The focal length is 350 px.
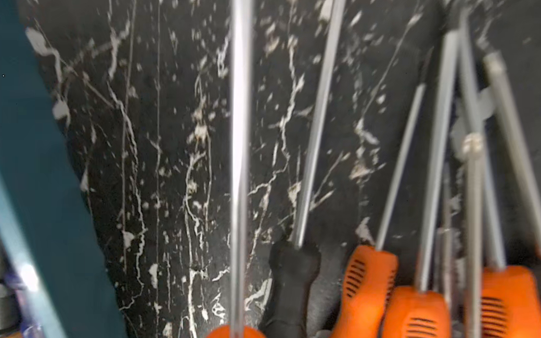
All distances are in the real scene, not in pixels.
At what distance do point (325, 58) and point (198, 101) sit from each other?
5.4 centimetres

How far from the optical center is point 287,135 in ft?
0.493

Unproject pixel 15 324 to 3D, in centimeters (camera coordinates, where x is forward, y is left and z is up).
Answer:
(13.1, 10.8, -6.1)

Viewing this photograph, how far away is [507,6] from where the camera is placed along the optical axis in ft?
0.465

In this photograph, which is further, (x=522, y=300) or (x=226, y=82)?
(x=226, y=82)

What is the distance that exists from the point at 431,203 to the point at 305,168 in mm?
49

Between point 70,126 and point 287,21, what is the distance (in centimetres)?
10.7

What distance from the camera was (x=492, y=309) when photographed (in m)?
0.127

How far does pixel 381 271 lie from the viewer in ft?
0.434

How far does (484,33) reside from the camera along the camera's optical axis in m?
0.142

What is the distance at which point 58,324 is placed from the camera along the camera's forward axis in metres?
0.085

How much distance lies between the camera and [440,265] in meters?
0.140

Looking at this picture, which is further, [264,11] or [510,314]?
[264,11]

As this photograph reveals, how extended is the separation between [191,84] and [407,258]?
0.372ft

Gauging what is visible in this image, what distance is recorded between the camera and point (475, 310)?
0.127m

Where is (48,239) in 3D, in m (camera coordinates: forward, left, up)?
(0.091, 0.062, -0.018)

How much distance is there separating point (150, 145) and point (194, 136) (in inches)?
0.83

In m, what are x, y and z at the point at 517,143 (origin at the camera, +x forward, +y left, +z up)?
(0.136, -0.087, 0.007)

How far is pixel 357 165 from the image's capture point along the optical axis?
14.7 centimetres

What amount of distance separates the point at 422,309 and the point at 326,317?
0.041 metres
